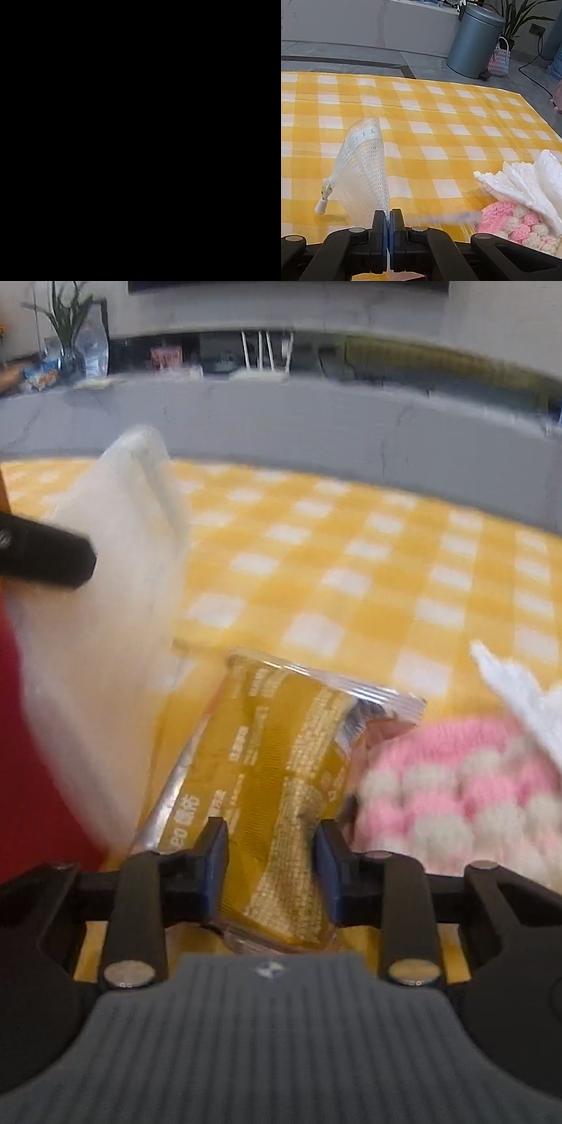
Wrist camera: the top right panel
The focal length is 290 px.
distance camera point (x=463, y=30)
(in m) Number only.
1.530
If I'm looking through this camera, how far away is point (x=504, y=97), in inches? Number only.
22.6
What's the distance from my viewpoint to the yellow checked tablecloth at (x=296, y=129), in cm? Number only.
31.7
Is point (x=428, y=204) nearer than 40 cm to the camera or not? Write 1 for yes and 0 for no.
1
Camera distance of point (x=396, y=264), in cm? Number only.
9.6
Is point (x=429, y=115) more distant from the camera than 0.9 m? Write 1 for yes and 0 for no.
0
